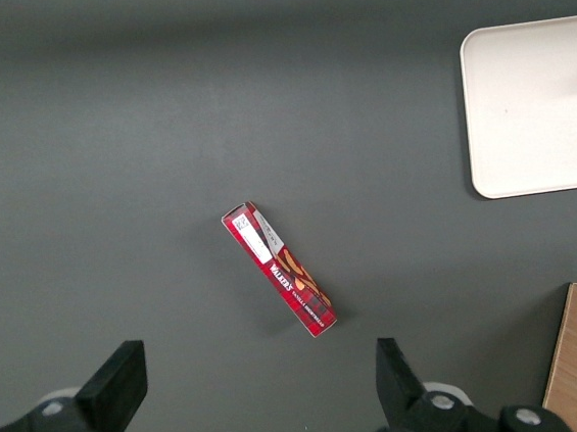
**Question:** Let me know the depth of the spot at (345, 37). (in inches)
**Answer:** 24.4 in

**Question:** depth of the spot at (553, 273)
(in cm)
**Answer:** 65.2 cm

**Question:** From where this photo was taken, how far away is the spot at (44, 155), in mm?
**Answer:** 634 mm

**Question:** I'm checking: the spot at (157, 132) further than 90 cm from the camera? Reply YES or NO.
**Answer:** NO

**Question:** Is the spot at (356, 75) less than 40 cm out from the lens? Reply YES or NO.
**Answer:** NO

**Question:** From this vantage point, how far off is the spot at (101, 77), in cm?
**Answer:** 62.3 cm

